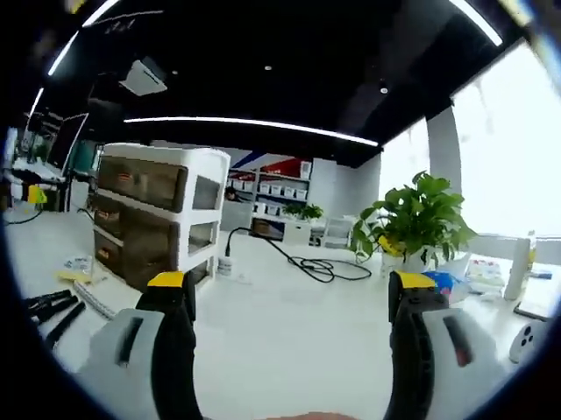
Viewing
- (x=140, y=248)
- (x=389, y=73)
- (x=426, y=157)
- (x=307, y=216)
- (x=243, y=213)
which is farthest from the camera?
(x=307, y=216)

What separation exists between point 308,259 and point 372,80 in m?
2.539

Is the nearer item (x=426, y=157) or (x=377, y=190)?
(x=426, y=157)

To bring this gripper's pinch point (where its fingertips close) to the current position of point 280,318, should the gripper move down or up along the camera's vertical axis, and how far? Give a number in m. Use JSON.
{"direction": "down", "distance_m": 0.147}

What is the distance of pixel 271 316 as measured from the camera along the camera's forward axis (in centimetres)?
25.5

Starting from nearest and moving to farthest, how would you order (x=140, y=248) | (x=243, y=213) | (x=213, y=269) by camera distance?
(x=140, y=248) → (x=213, y=269) → (x=243, y=213)

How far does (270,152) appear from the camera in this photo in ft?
17.466

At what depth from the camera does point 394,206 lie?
53.7 cm

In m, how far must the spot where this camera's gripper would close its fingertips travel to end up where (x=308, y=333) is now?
0.176

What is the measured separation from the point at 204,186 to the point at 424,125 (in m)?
3.210

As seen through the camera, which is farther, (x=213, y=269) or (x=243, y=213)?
(x=243, y=213)

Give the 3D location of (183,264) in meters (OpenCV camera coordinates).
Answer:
(-0.141, 0.095, 0.208)

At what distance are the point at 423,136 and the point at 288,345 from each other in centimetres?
319.4

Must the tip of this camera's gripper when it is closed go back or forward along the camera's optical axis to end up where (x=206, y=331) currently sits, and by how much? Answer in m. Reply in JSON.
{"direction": "forward", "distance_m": 0.046}

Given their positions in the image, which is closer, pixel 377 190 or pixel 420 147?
pixel 420 147

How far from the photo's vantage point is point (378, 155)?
4027 millimetres

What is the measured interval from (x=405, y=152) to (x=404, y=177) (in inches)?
18.36

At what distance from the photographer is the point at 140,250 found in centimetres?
19.0

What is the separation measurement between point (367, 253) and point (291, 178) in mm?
4570

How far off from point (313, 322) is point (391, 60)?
2.566 m

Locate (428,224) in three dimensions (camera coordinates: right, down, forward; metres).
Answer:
(0.424, 0.092, 0.439)

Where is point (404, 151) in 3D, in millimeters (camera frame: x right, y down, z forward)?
(2144, -787, 2874)

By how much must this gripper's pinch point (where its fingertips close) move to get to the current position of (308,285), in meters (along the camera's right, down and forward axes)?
(0.038, 0.172, 0.291)

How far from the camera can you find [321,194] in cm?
515.8

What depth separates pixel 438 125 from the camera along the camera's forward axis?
1.866m

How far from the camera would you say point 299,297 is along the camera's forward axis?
0.345 meters

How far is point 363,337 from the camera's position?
20.4 cm
